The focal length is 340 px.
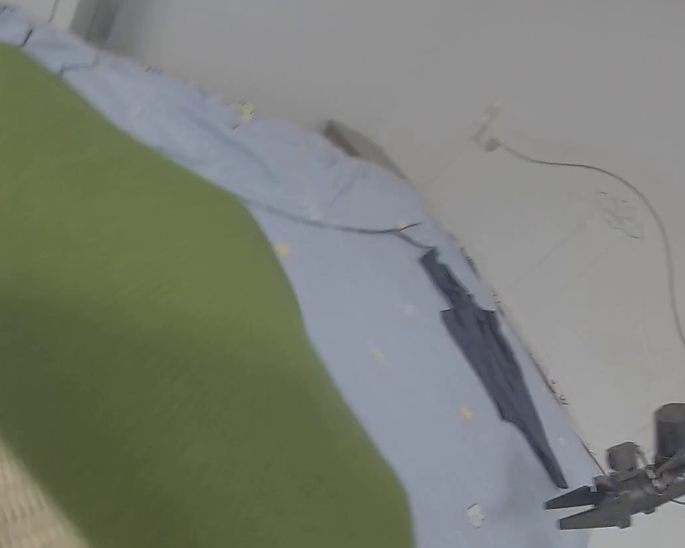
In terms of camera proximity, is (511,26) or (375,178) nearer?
(375,178)

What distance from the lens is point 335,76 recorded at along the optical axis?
1547 millimetres

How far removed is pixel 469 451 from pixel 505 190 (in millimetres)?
1117

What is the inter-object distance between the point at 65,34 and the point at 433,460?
114.7 centimetres

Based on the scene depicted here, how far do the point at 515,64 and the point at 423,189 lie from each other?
73.6cm

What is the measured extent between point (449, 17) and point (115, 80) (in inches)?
66.74

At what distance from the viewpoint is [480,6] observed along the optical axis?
1.495 m

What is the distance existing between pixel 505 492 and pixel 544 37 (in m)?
1.727

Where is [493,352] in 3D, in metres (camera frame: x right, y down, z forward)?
(0.413, 0.207, 0.891)

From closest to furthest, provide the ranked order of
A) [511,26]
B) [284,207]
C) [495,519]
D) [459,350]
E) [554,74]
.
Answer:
1. [495,519]
2. [284,207]
3. [459,350]
4. [554,74]
5. [511,26]

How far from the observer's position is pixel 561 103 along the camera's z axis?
47.14 inches

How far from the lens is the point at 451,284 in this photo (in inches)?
37.71

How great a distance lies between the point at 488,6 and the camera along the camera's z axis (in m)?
1.490

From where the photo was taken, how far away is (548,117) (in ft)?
4.052

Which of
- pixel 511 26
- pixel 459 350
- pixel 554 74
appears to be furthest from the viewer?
pixel 511 26

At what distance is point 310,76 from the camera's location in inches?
59.18

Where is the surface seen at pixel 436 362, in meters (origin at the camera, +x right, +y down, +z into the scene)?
(0.190, 0.174, 0.667)

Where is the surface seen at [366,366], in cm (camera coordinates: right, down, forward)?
(3.9, 13.9, 51.3)

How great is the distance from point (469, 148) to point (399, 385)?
4.254 ft

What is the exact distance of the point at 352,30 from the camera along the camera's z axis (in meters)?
1.399

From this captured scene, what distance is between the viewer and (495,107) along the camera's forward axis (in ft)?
4.638

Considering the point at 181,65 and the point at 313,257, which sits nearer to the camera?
the point at 313,257
